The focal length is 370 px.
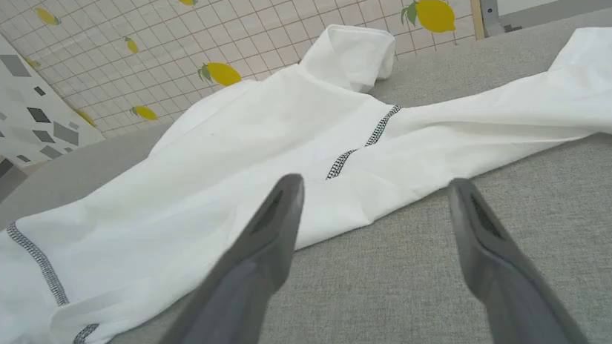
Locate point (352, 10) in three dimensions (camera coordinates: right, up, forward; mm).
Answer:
(110, 381, 832)

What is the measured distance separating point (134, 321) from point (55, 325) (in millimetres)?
59

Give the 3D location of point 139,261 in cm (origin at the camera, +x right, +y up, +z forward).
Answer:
(-12.8, -6.9, 30.7)

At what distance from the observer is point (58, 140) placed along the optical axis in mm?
1437

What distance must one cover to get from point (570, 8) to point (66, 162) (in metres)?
1.152

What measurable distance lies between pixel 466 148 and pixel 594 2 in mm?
953

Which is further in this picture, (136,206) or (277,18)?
(277,18)

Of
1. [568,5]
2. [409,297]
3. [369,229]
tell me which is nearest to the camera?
[409,297]

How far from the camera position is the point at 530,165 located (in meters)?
0.225

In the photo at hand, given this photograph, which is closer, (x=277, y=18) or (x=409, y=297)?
(x=409, y=297)

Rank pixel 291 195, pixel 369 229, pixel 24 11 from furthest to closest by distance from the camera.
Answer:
pixel 24 11 > pixel 369 229 > pixel 291 195

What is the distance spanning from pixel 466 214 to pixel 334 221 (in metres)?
0.172

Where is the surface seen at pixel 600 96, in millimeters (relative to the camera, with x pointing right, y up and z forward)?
(194, 50, 211)

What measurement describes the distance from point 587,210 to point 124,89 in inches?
49.40

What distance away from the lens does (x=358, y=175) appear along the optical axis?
0.265m

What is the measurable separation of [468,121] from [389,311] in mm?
138

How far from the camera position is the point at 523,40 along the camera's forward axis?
31.6 cm

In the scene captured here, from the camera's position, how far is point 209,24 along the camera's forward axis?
0.950 meters

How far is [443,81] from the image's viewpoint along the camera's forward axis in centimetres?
32.2

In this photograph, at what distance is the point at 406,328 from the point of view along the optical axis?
19.5cm

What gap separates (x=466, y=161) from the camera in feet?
0.783

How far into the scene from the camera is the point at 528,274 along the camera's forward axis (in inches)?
2.69

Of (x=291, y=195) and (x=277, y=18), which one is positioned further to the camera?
(x=277, y=18)
